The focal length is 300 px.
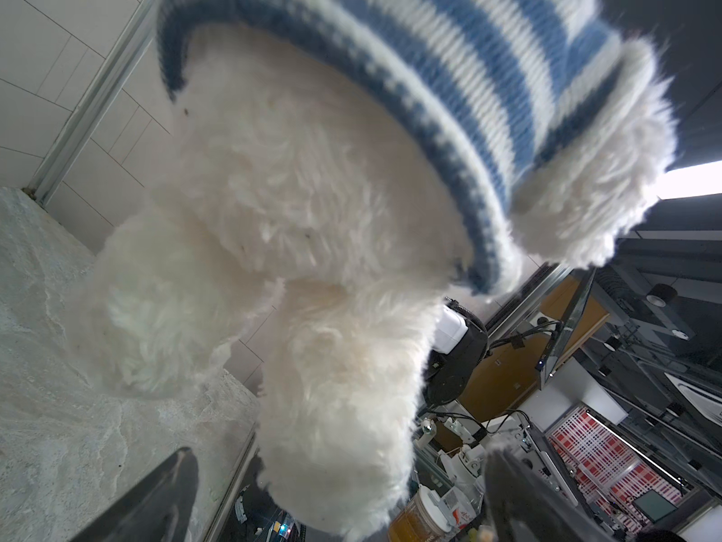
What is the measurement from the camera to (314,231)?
2.94 inches

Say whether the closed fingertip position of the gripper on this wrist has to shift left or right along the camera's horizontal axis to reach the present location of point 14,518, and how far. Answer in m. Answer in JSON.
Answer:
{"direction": "left", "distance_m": 0.341}

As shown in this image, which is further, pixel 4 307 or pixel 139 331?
pixel 4 307

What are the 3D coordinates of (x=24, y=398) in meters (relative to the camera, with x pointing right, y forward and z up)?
(-0.432, 0.345, -0.151)

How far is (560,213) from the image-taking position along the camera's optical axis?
9.7 centimetres

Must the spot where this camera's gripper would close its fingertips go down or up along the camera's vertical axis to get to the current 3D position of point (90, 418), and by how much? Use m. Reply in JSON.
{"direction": "down", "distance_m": 0.137}

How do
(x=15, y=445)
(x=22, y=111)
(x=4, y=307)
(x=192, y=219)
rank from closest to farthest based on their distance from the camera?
(x=192, y=219), (x=15, y=445), (x=4, y=307), (x=22, y=111)

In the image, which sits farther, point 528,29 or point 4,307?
point 4,307

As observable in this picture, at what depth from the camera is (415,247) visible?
8.0cm

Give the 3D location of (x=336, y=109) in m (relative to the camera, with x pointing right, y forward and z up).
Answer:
(-0.006, 0.067, 0.032)

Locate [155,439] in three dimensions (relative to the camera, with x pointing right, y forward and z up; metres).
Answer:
(-0.320, 0.434, -0.245)

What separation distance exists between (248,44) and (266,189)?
29mm

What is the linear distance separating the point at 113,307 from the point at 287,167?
66 millimetres

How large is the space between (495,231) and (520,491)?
0.195 feet

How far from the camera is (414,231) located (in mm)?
78

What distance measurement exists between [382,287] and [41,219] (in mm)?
870

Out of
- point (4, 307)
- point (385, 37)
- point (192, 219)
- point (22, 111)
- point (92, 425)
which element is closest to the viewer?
point (385, 37)

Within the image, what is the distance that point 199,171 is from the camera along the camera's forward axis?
7.7cm

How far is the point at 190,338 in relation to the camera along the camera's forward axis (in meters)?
0.095

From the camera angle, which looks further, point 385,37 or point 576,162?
point 576,162

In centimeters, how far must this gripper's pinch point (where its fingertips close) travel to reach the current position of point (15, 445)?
46.1

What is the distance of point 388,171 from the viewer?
71mm

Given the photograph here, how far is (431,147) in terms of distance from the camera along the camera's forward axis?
0.066 m

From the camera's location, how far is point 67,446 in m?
0.343

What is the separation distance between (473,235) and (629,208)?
56 millimetres

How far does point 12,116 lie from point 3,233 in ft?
0.728

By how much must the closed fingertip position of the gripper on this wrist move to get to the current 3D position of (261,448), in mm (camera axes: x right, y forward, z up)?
(-25, 5, 1)
